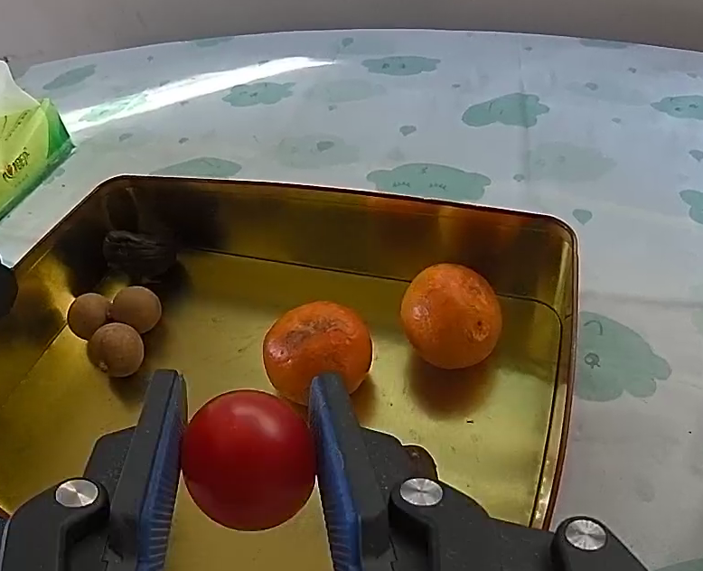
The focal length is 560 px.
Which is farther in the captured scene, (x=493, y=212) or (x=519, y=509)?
(x=493, y=212)

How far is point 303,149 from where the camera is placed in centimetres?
36.9

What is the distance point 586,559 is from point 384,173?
0.289 m

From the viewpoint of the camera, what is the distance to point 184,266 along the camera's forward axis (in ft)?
0.953

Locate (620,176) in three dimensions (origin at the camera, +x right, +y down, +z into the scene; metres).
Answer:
(0.167, -0.062, 0.308)

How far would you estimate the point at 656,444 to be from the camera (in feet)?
0.613

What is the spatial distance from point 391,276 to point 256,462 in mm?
172

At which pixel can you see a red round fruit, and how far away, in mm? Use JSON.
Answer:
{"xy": [247, 461], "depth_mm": 101}

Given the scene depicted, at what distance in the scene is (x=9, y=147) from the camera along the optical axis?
35.1cm

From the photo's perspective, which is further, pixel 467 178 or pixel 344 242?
pixel 467 178

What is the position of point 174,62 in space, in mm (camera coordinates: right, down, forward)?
(-182, -237, 536)

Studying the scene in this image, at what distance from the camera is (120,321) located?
9.68 inches

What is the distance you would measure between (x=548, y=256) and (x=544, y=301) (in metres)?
0.025

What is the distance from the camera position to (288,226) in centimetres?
26.4

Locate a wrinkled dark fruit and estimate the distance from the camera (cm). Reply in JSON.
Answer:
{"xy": [139, 254], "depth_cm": 26.4}

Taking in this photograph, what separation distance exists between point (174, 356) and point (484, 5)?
53.1 centimetres

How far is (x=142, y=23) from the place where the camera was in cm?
73.2

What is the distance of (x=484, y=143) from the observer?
34.9 cm

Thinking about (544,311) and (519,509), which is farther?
(544,311)
